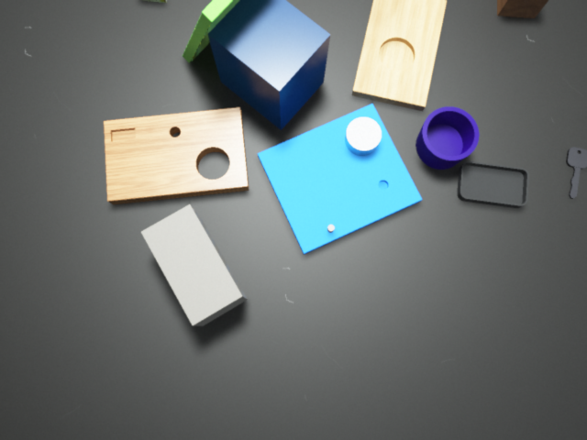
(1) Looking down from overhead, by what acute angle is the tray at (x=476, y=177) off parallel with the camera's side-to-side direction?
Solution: Approx. 8 degrees
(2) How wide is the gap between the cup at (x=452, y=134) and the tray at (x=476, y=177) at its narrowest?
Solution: Approx. 0.3 centimeters
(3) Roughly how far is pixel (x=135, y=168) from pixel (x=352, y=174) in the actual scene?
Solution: Approx. 20.9 centimeters
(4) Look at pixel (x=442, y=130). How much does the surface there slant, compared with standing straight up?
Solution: Approx. 90 degrees
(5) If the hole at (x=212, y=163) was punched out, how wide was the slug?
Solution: Approx. 3.3 centimeters
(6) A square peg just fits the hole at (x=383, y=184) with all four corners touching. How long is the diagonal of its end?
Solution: Approx. 1.0 centimeters
